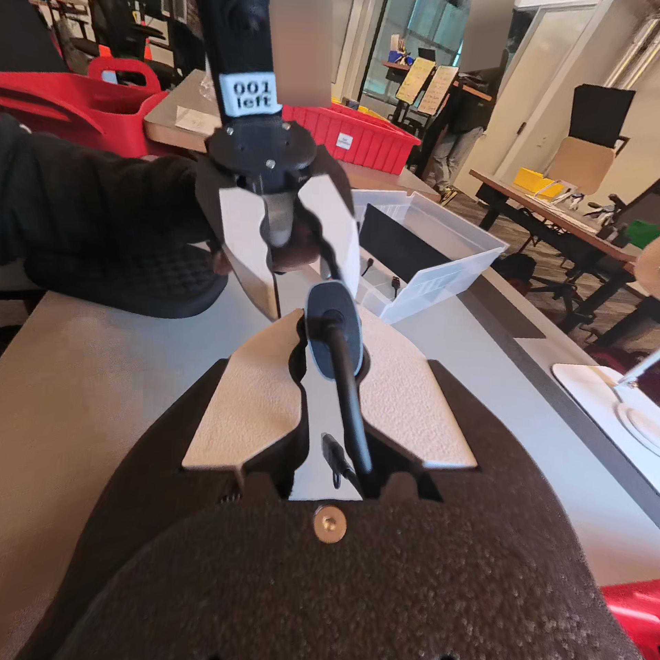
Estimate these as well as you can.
### Distance, the plug at pixel (333, 457) to the spot at (575, 17)? I need it in meters. Roughly is fine.
About 6.3 m

### please estimate depth for the plug at pixel (333, 457)
I need it in meters. Roughly is fine.
About 0.2 m

### How distant is the spot at (521, 118) from the spot at (590, 471)? I need it in meters. Roughly is fine.
About 5.8 m

### What's the distance to the spot at (575, 17) from the camera position? I need it in meters. Roughly is fine.
About 3.6 m

### Would you say the spot at (351, 151) sits under 0.4 m away from the camera?
No

### Is the spot at (119, 48) or the spot at (590, 471) the nearer one?
The spot at (590, 471)

### Looking at this photo, what's the depth of the spot at (521, 118)? I need it in meters. Roughly is fine.
About 4.2 m

### Please report the distance between the lens and the spot at (396, 14). I need it in meters. Roughly is fine.
About 4.4 m

